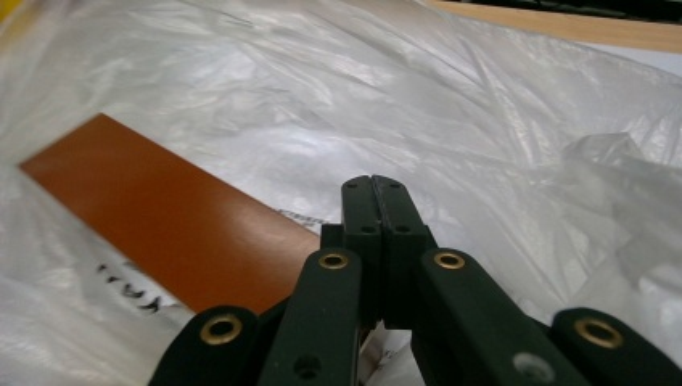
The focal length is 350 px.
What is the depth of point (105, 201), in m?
0.153
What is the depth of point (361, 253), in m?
0.079
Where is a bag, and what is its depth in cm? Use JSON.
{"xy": [419, 97], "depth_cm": 26.1}
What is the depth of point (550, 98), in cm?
25.7
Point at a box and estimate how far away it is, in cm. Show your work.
Position in the image: (161, 209)
Edge pixels: (135, 263), (192, 166)
Apparent size = √((192 - 135)² + (263 - 166)²) = 113 px
Physical size ≈ 4.9 cm
Depth = focal length · physical size / apparent size = 350 · 4.9 / 113 = 15.2 cm
